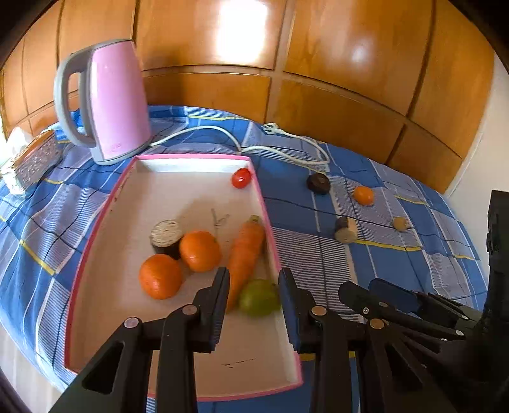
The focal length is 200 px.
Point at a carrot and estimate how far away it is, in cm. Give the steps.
Pixel: (246, 250)
Opposite edges: (229, 259), (253, 268)
Size in pixels = √((253 − 229)² + (268 − 259)²) = 26 px
True size ≈ 2.3 cm
Depth = focal length × true size ÷ size in pixels = 200 × 2.3 ÷ 26 = 17.7 cm
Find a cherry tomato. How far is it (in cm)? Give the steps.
Pixel: (240, 178)
Opposite edges: (233, 185), (250, 171)
Size in pixels = √((250 − 233)² + (185 − 171)²) = 22 px
True size ≈ 3.0 cm
Depth = focal length × true size ÷ size in pixels = 200 × 3.0 ÷ 22 = 27.3 cm
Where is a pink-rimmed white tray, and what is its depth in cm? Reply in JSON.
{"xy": [111, 203], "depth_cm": 19.1}
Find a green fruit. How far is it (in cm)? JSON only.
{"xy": [258, 297], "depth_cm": 14.4}
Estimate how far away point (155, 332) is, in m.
0.07
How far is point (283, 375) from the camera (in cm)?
12.1
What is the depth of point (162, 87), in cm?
37.6
